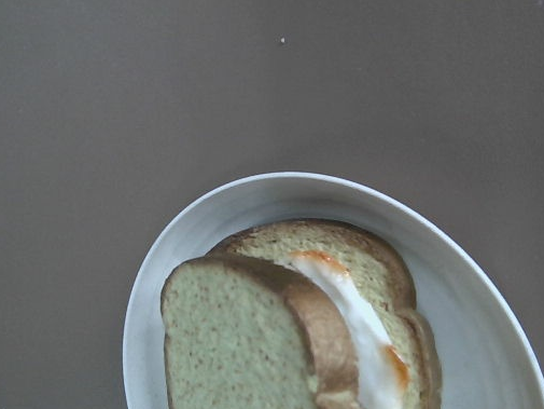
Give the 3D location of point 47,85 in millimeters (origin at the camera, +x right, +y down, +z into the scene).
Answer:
(-141, -75, 320)

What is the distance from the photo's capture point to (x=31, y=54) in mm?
325

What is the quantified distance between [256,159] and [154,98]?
7.3 cm

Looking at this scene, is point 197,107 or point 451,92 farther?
point 197,107

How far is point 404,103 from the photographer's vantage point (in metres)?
0.203

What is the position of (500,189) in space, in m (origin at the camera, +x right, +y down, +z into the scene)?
(0.086, -0.006, 0.187)

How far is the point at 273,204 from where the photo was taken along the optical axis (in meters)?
0.222

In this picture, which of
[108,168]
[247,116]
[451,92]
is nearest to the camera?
[451,92]

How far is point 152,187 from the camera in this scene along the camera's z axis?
28.0cm

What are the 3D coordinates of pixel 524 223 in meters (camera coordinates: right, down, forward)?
(0.094, 0.007, 0.183)

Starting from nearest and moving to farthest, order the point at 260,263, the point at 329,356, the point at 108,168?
the point at 329,356
the point at 260,263
the point at 108,168

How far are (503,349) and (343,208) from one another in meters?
0.080

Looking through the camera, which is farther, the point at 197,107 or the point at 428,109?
the point at 197,107

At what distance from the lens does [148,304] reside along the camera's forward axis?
25.4 cm

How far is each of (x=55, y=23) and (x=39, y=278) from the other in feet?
0.547

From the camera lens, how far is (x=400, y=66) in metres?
0.203

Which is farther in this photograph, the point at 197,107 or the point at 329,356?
the point at 197,107

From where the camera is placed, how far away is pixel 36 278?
345 mm

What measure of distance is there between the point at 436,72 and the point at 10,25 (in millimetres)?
282

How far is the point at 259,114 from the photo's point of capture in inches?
9.43

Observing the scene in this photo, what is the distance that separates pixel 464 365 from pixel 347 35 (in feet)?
0.472

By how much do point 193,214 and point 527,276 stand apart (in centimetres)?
14.3

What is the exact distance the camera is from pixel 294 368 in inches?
5.50
